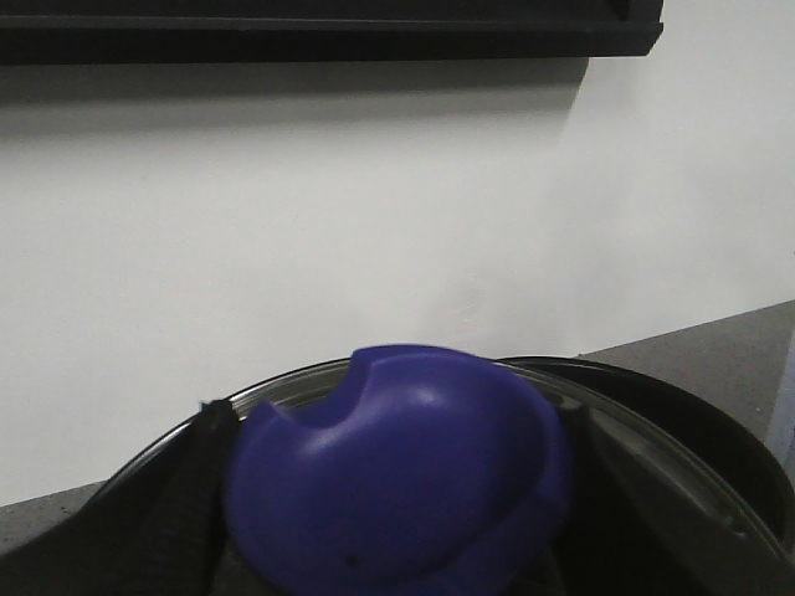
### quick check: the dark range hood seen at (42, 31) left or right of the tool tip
left

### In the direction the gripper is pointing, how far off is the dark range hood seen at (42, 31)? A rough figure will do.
231 millimetres

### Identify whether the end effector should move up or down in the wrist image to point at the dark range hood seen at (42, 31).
up

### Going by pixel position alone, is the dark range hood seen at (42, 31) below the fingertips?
no

